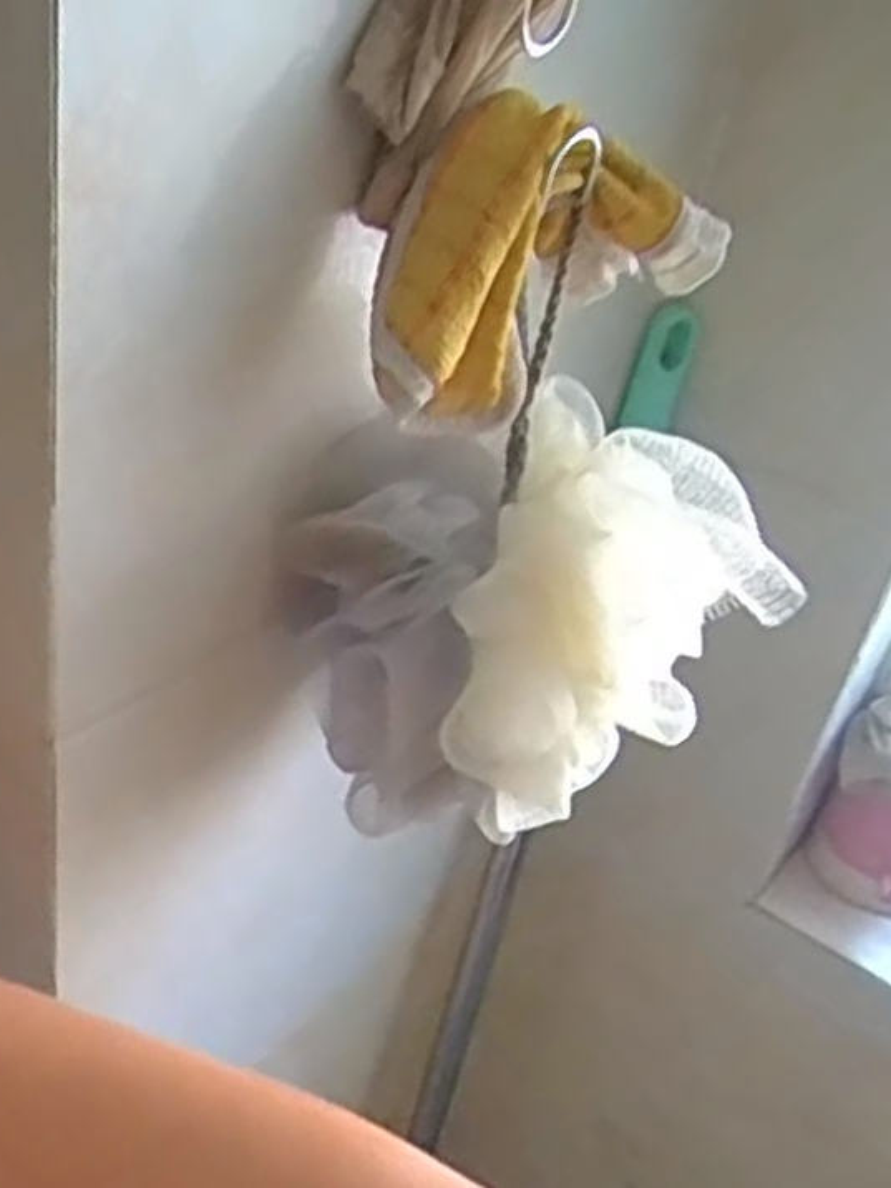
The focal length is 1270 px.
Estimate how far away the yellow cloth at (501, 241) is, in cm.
42.7
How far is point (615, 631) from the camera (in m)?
0.42
